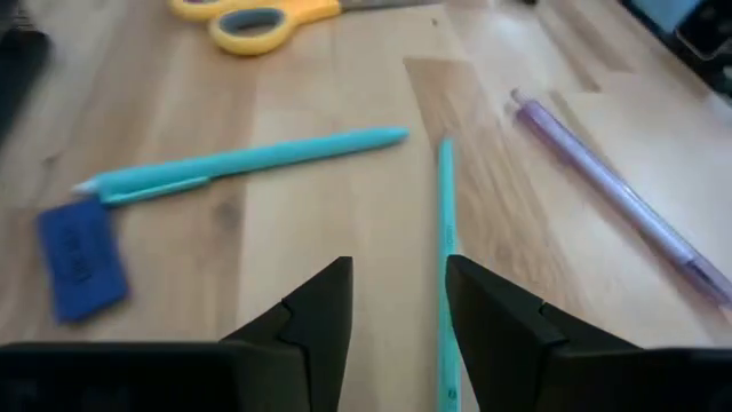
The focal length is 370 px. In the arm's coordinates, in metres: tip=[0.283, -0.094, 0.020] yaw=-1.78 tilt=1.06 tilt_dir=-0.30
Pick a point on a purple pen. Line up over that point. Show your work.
Purple pen: pixel (698, 269)
Spot straight below the gripper: (384, 315)
Gap right in the image ≈ 0.136 m
Gap up in the image ≈ 0.027 m
Image right, in the arm's axes = (cos(yaw), sin(yaw)) = (cos(-1.78), sin(-1.78)) = (-0.208, -0.978)
Image up, in the arm's axes = (-sin(yaw), cos(yaw)) = (0.978, -0.208)
Move = gap right × image right + gap up × image up = 0.136 × (-0.208, -0.978) + 0.027 × (0.978, -0.208) = (-0.002, -0.139) m
Goal = tip + move = (0.283, -0.094) + (-0.002, -0.139) = (0.281, -0.233) m
Length of the move = √((-0.002)² + (-0.139)²) = 0.139 m
Already lined up (within 0.02 m)? 0.139 ≥ 0.02, so no
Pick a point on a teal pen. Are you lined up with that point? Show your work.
Teal pen: pixel (122, 187)
Spot straight below the gripper: (384, 315)
Gap right in the image ≈ -0.102 m
Gap up in the image ≈ 0.042 m
Image right, in the arm's axes = (cos(yaw), sin(yaw)) = (cos(-1.78), sin(-1.78)) = (-0.208, -0.978)
Image up, in the arm's axes = (-sin(yaw), cos(yaw)) = (0.978, -0.208)
Move = gap right × image right + gap up × image up = -0.102 × (-0.208, -0.978) + 0.042 × (0.978, -0.208) = (0.062, 0.091) m
Goal = tip + move = (0.283, -0.094) + (0.062, 0.091) = (0.345, -0.003) m
Length of the move = √(0.062² + 0.091²) = 0.110 m
Lined up (within 0.02 m)? 0.110 ≥ 0.02, so no
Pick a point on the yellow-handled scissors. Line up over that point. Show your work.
Yellow-handled scissors: pixel (232, 16)
Spot straight below the gripper: (384, 315)
Gap right in the image ≈ -0.091 m
Gap up in the image ≈ 0.172 m
Image right, in the arm's axes = (cos(yaw), sin(yaw)) = (cos(-1.78), sin(-1.78)) = (-0.208, -0.978)
Image up, in the arm's axes = (-sin(yaw), cos(yaw)) = (0.978, -0.208)
Move = gap right × image right + gap up × image up = -0.091 × (-0.208, -0.978) + 0.172 × (0.978, -0.208) = (0.187, 0.053) m
Goal = tip + move = (0.283, -0.094) + (0.187, 0.053) = (0.470, -0.041) m
Length of the move = √(0.187² + 0.053²) = 0.194 m
Already lined up (within 0.02 m)? 0.194 ≥ 0.02, so no
